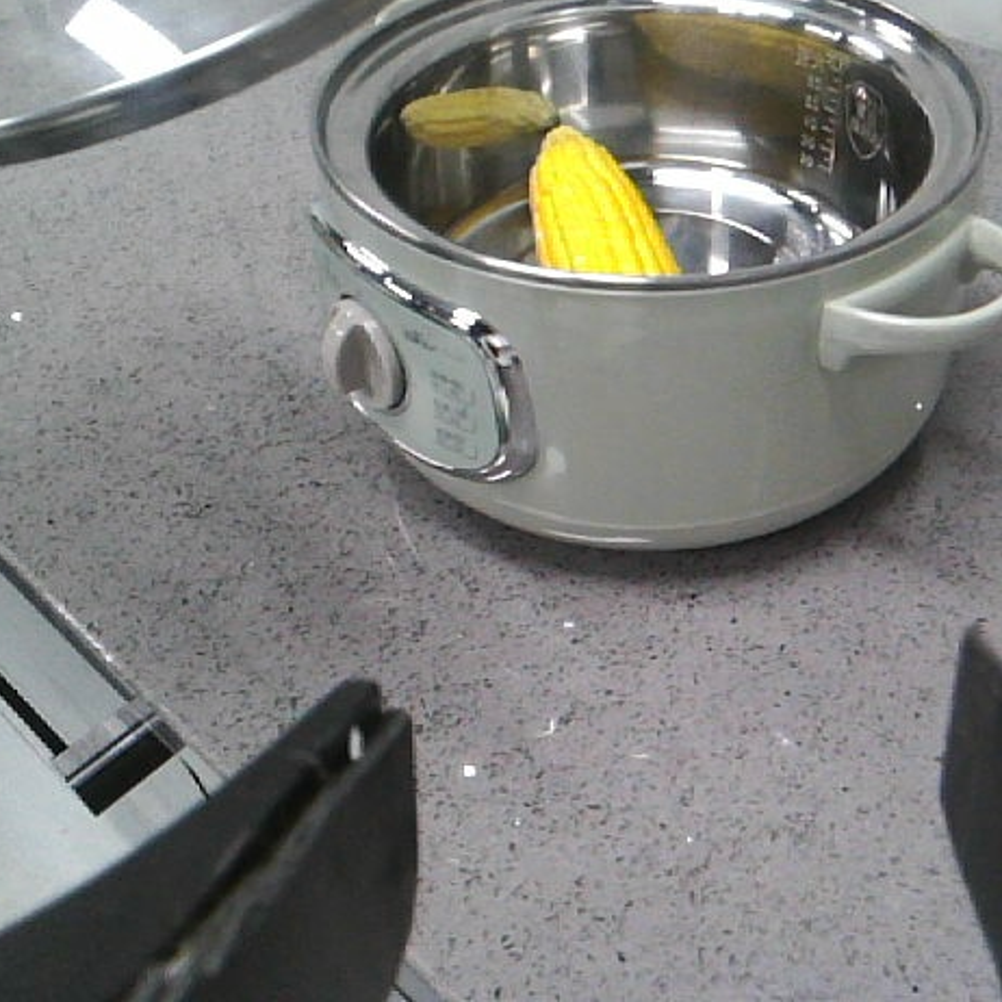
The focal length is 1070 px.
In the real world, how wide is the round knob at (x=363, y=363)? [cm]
3.4
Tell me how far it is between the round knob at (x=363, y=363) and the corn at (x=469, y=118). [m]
0.144
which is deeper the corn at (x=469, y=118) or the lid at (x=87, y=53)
corn
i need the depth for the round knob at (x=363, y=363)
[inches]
14.0
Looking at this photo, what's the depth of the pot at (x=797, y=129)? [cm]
46.3
